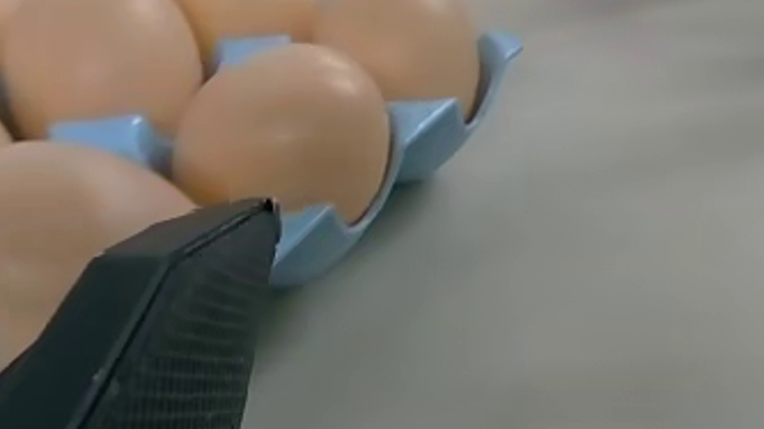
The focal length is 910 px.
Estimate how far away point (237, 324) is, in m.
0.090
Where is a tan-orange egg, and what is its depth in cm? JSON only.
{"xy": [285, 127], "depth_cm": 17.3}
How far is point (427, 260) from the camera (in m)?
0.218
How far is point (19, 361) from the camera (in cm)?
6.6
